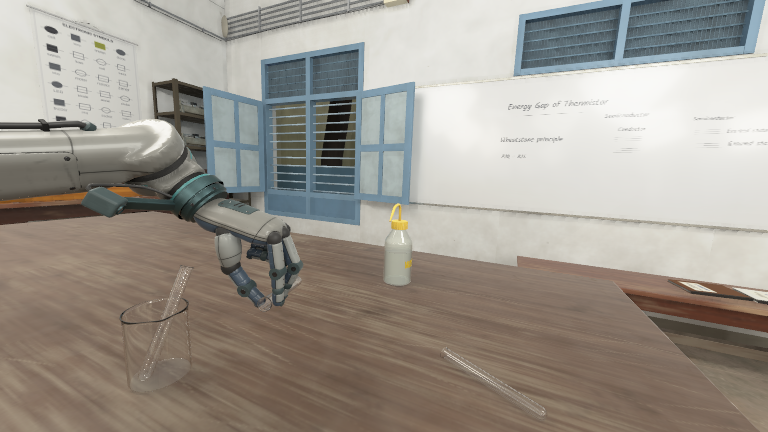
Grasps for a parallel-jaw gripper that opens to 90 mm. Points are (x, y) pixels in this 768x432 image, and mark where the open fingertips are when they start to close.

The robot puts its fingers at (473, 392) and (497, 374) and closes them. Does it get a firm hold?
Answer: Yes

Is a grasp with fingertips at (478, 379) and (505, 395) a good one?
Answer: No

